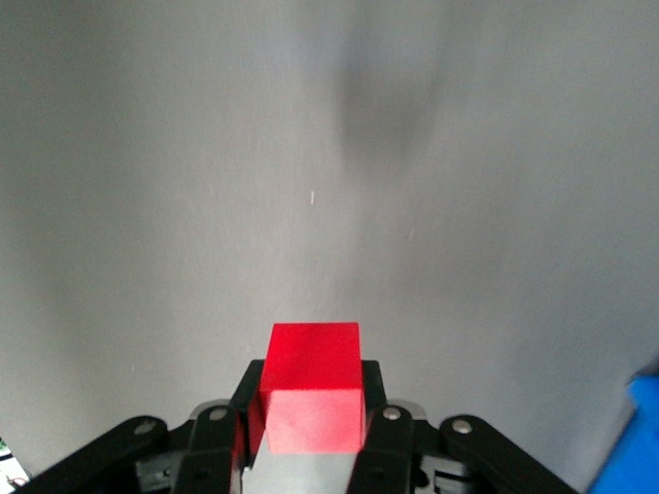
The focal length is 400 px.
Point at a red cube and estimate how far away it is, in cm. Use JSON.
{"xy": [312, 383], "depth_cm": 13.0}
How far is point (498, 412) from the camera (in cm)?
34.8
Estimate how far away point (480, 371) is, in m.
0.323
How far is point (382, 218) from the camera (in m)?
0.254
